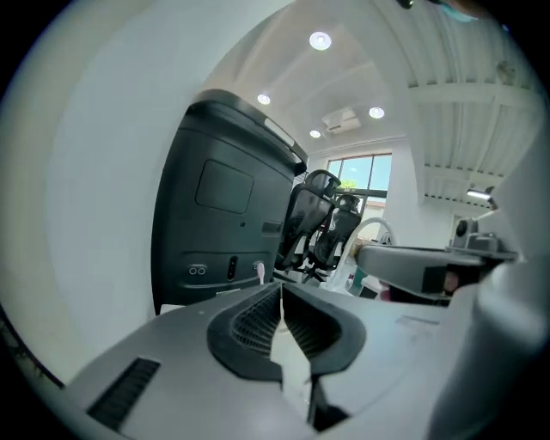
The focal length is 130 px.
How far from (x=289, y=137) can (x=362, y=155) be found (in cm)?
609.7

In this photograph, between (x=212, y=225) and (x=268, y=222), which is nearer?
(x=212, y=225)

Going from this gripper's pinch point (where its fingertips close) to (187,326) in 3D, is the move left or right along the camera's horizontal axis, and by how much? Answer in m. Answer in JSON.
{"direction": "left", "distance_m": 0.050}

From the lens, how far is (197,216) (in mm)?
308

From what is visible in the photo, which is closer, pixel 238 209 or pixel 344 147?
pixel 238 209

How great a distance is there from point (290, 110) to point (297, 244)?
6.011m

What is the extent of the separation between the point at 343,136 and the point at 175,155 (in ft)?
21.868

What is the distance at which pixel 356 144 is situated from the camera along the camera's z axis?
14.745 feet

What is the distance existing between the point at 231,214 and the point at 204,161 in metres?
0.165

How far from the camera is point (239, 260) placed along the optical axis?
16.83 inches

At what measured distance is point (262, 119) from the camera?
0.297 m

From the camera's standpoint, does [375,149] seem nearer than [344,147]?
Yes

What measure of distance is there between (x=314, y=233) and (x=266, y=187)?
0.849 meters

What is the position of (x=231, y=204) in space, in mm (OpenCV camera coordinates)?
(-134, -39, 366)

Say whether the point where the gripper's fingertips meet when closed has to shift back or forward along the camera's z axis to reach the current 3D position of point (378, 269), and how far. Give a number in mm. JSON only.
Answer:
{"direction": "back", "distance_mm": 20}

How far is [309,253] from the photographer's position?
1.333m

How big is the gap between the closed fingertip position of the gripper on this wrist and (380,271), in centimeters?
8.2

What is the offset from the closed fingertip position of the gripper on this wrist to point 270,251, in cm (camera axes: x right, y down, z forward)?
(-3.8, 8.6, 42.8)

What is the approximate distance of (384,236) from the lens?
3.222 m

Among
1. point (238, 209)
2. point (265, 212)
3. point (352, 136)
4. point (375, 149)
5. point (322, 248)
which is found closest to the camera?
point (238, 209)

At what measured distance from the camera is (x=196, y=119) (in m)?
0.251

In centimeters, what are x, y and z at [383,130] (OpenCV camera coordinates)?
(391.4, -325.8, 342.4)

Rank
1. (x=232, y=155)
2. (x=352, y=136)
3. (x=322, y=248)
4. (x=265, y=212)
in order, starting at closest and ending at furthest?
(x=232, y=155) → (x=265, y=212) → (x=322, y=248) → (x=352, y=136)

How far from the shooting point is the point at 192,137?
260 millimetres

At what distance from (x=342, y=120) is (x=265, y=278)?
575.3 centimetres

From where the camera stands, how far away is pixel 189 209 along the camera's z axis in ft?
0.960

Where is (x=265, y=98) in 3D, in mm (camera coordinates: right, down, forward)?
(-434, -4552, 3870)
